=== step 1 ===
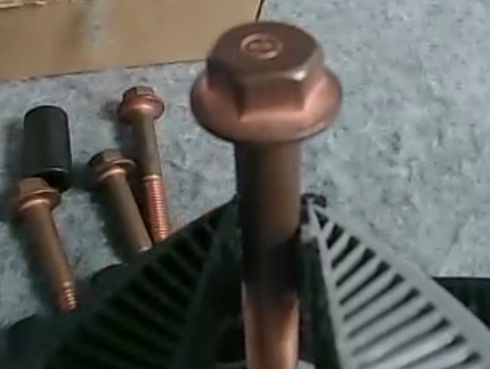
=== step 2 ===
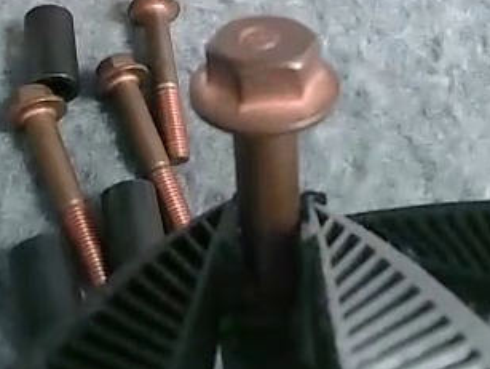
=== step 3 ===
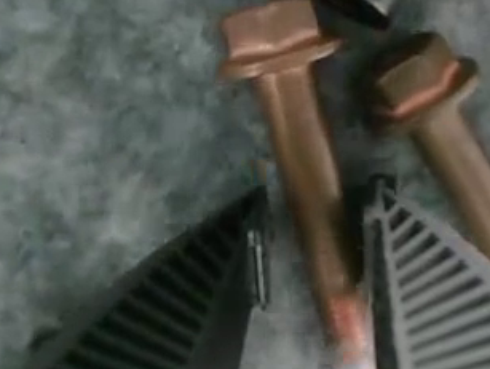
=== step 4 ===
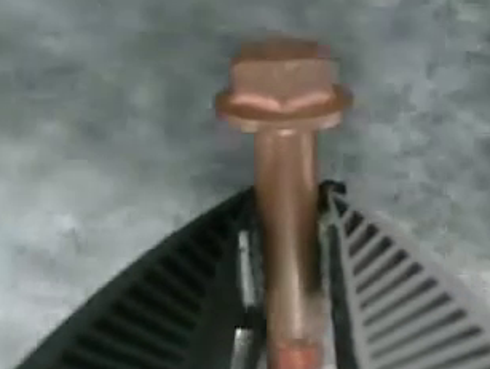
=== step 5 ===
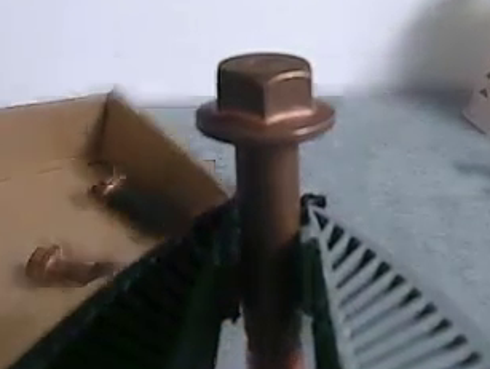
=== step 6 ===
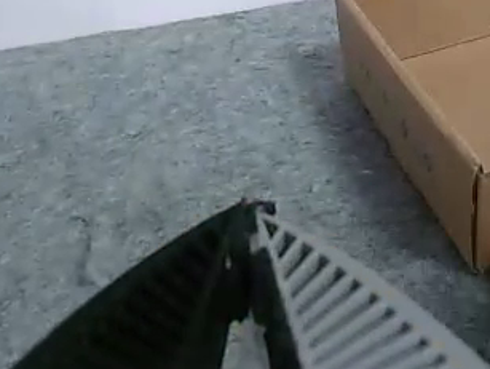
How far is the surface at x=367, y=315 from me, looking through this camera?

~10.4 centimeters

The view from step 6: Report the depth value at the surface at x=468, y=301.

~25.8 centimeters

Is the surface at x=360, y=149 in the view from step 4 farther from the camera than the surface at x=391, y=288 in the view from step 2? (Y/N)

Y

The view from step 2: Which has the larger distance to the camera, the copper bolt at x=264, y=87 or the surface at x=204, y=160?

The surface at x=204, y=160

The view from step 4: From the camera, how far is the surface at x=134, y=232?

~13.3 centimeters

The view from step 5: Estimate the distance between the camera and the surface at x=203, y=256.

~11.0 centimeters

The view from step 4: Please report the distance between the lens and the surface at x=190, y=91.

~12.6 centimeters

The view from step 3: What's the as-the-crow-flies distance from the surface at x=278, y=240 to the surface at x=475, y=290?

~3.8 centimeters

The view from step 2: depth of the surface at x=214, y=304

~11.0 centimeters

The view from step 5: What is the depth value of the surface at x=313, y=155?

~53.5 centimeters

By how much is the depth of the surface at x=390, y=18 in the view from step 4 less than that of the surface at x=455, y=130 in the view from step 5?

50.4 centimeters

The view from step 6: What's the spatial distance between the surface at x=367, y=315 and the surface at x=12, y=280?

~23.8 centimeters

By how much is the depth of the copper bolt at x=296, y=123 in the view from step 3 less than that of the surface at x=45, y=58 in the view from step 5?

38.8 centimeters

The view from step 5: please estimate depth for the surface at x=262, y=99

~10.8 centimeters

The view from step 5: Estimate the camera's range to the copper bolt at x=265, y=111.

~10.9 centimeters

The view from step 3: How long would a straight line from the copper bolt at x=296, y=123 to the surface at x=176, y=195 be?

~2.3 centimeters

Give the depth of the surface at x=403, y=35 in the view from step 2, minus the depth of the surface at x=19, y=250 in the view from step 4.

18.4 centimeters

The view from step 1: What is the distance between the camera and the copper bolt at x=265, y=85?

~9.6 centimeters

